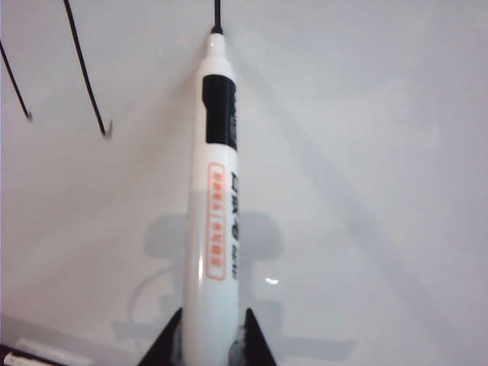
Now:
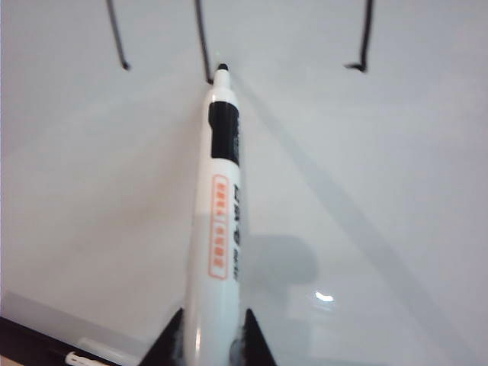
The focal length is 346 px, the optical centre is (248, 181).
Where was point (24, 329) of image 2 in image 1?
out of view
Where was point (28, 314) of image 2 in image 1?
out of view
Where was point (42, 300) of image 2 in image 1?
out of view
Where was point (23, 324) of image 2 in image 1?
out of view
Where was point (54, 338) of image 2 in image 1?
out of view
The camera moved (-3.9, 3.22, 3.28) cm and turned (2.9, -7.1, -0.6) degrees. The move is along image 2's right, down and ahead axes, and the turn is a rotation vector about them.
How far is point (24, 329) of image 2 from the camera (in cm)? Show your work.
In image 1: out of view, so can't triangulate
Estimated depth ≈ 44.8 cm
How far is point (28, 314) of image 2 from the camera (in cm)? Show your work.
In image 1: out of view, so can't triangulate
Estimated depth ≈ 41.9 cm
